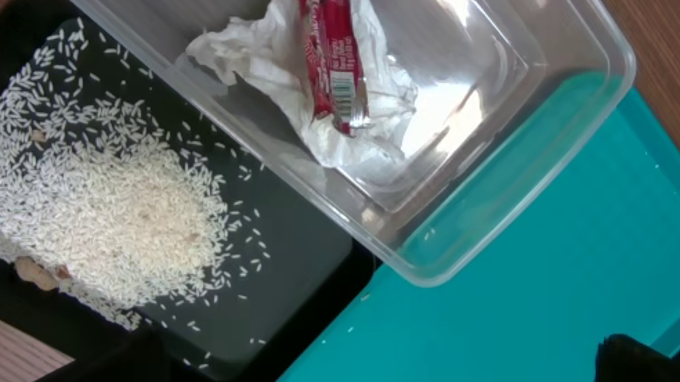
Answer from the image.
distance, fingertips to the teal tray at (452, 361): 344 mm
the black tray at (301, 294) lateral side: left
the black tray at (301, 294) depth value: 361 mm
